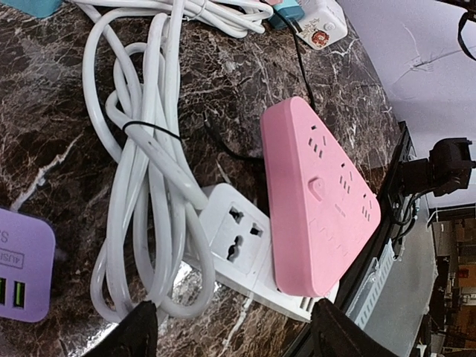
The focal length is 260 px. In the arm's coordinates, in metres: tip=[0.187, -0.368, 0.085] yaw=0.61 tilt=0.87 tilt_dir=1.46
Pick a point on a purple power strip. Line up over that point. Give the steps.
Purple power strip: pixel (27, 238)
Spot straight below the gripper: (196, 297)
Offset right in the picture ~ -0.086 m
Offset up in the picture ~ 0.026 m
Picture right, in the arm's axes = (cos(yaw), sin(yaw)) = (cos(0.61), sin(0.61)) = (0.820, 0.573)
Picture up, in the arm's axes = (-sin(yaw), cos(yaw)) = (-0.573, 0.820)
Move = offset right * picture right + offset up * picture up = -0.086 * (0.820, 0.573) + 0.026 * (-0.573, 0.820) = (-0.085, -0.028) m
New position = tip + move = (0.187, -0.368) + (-0.085, -0.028) = (0.102, -0.396) m
Distance to move = sqrt((-0.085)**2 + (-0.028)**2) = 0.089 m
Lined up before moving (within 0.02 m)? 0.089 >= 0.02, so no
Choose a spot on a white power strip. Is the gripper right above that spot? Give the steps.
White power strip: pixel (236, 228)
Spot straight below the gripper: (196, 297)
Offset right in the picture ~ 0.032 m
Offset up in the picture ~ 0.035 m
Picture right, in the arm's axes = (cos(yaw), sin(yaw)) = (cos(0.61), sin(0.61)) = (0.820, 0.573)
Picture up, in the arm's axes = (-sin(yaw), cos(yaw)) = (-0.573, 0.820)
Move = offset right * picture right + offset up * picture up = 0.032 * (0.820, 0.573) + 0.035 * (-0.573, 0.820) = (0.006, 0.047) m
New position = tip + move = (0.187, -0.368) + (0.006, 0.047) = (0.193, -0.321) m
Distance to move = sqrt(0.006**2 + 0.047**2) = 0.047 m
Lined up (within 0.02 m)? 0.047 >= 0.02, so no
